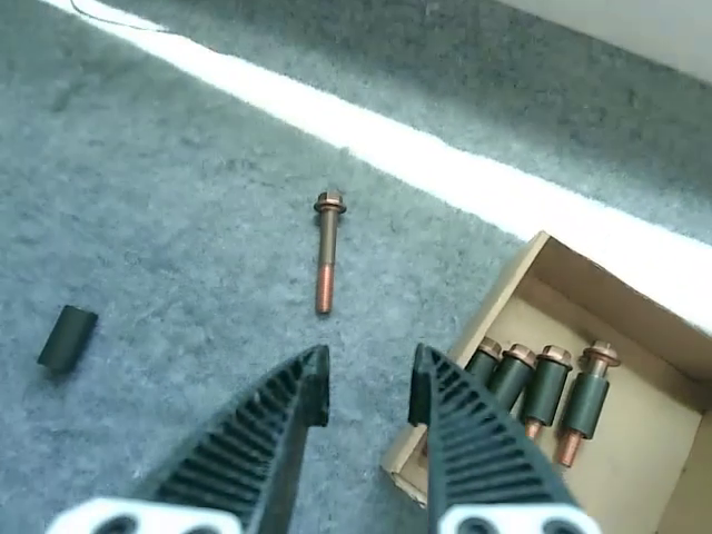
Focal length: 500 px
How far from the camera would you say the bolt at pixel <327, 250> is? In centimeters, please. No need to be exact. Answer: Approximately 30 cm.
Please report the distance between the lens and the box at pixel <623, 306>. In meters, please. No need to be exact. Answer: Approximately 0.29 m.
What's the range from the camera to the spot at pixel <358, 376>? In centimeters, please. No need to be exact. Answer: Approximately 29 cm.
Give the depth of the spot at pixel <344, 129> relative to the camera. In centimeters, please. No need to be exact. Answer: Approximately 34 cm.
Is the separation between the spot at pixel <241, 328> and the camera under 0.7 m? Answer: Yes.
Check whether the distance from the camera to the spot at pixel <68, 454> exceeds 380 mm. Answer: No.
